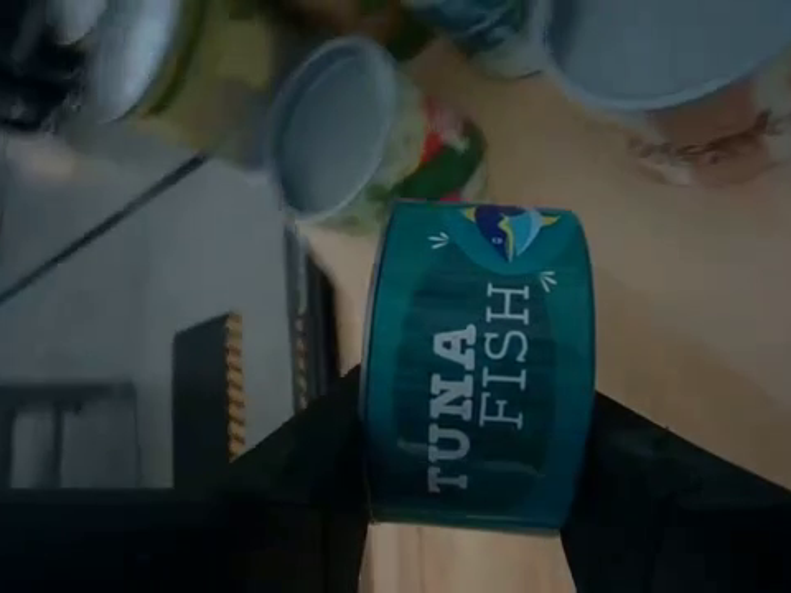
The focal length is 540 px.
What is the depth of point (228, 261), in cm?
205.6
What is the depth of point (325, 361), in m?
0.437
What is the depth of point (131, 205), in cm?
263.5
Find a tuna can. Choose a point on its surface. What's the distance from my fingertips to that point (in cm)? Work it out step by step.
Where the fingertips would meet: pixel (466, 395), depth ≈ 11.0 cm
Tuna can: pixel (480, 366), depth ≈ 7.6 cm
Ahead = object depth − fingertip depth = 7.6 − 11.0 = -3.4 cm
Right of the fingertips ≈ -0.1 cm
Down from the fingertips ≈ -1.0 cm
Straight-line distance = √(ahead² + right² + down²) = √((-3.4)² + (-0.1)² + (-1.0)²) = 3.5 cm
